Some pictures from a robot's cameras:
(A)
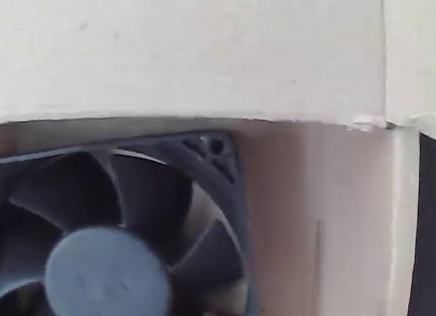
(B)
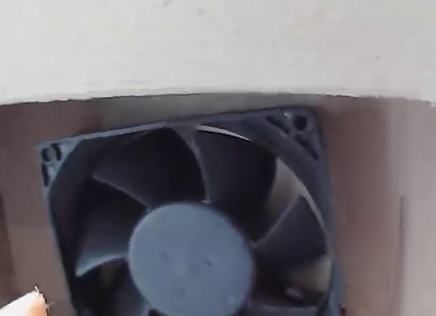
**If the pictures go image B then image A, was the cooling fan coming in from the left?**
No.

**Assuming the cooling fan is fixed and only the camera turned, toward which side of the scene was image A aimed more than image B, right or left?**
Right.

